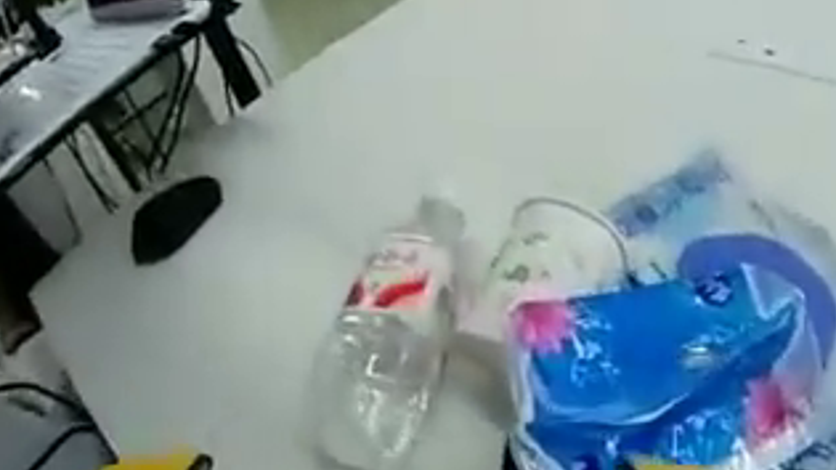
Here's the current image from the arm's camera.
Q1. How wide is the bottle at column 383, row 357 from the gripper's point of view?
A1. About 5.5 cm

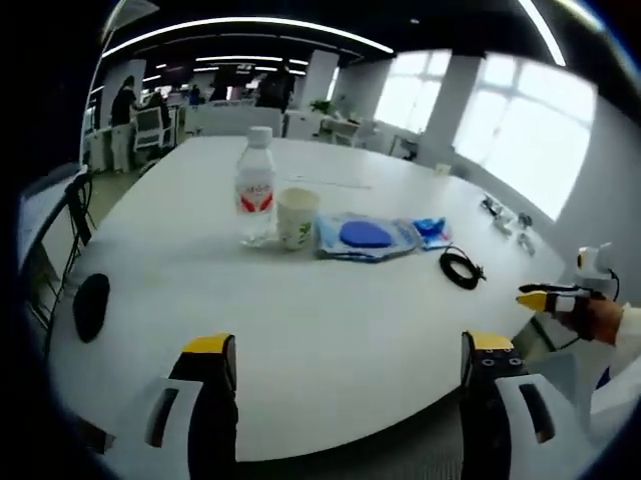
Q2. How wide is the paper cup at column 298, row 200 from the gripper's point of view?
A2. About 5.4 cm

